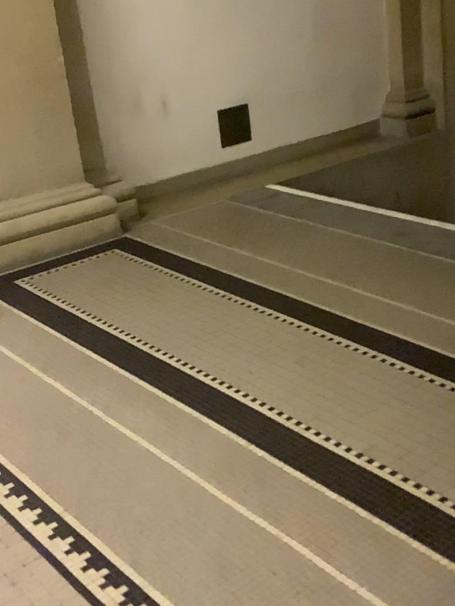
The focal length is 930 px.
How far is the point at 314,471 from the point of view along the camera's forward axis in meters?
2.33

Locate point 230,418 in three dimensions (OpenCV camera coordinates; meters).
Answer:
(0.01, 0.32, 2.63)

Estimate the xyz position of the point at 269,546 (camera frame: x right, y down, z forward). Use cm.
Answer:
(9, 53, 208)

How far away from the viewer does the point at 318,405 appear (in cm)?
262

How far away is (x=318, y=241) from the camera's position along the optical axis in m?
3.92

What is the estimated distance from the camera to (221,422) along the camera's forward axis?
8.58ft

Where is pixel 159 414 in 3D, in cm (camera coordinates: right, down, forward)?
(-19, 32, 271)

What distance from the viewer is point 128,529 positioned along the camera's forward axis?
221cm

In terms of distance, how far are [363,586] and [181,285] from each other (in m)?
1.88

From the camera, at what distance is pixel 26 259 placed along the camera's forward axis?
4.06 meters

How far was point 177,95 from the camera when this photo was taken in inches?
188

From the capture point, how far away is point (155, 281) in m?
3.70

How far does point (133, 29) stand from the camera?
4.52m
